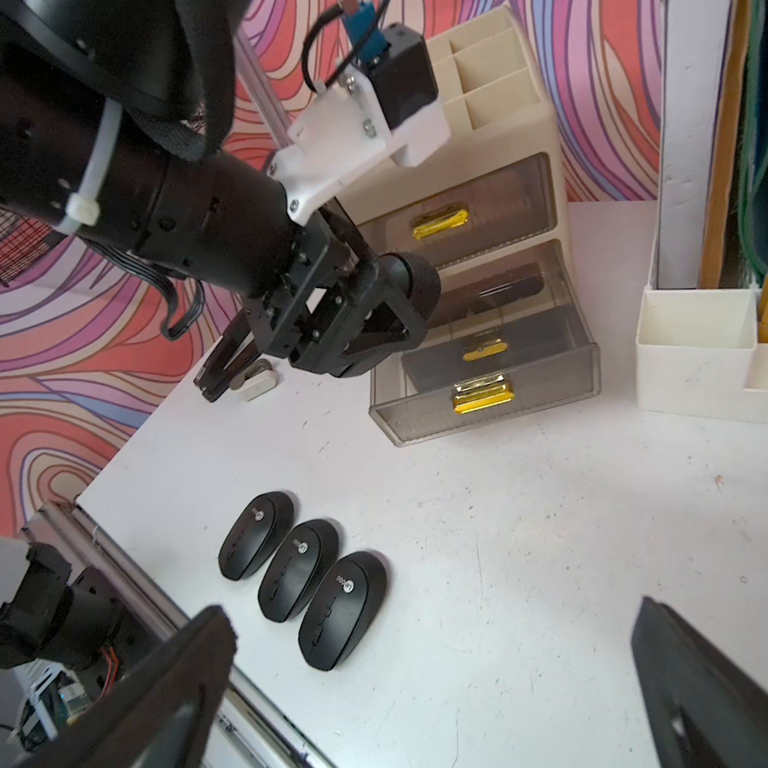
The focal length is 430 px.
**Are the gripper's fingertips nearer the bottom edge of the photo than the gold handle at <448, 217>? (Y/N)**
Y.

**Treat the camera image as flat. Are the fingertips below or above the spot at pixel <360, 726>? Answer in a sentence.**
The fingertips appear above the spot at pixel <360, 726> in the camera image.

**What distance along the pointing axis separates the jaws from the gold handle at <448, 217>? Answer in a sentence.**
Ignoring sideways offset, the gold handle at <448, 217> is ahead of the fingertips along the tool axis by 339 mm.

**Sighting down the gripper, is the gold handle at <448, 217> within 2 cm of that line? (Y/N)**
N

